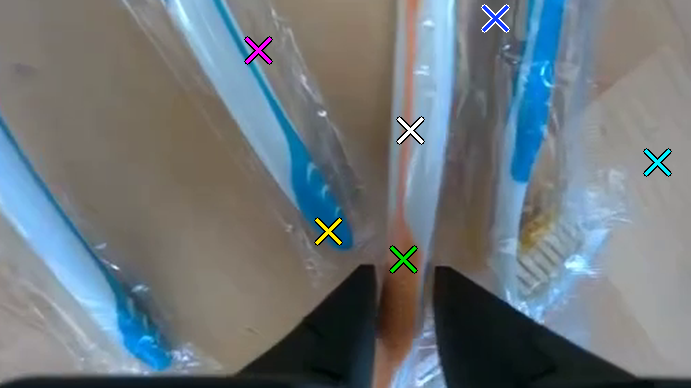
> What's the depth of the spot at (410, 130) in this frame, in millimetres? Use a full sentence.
Along the camera's viewing axis, the spot at (410, 130) is 92 millimetres out.
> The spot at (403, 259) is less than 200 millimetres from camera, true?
yes
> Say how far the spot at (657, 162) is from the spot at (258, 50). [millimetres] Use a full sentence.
The distance from the spot at (657, 162) to the spot at (258, 50) is 104 millimetres.
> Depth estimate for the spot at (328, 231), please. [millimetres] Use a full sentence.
The distance from the camera to the spot at (328, 231) is 104 millimetres.
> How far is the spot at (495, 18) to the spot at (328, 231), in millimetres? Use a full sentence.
In the real scene, the spot at (495, 18) and the spot at (328, 231) are separated by 60 millimetres, point to point.
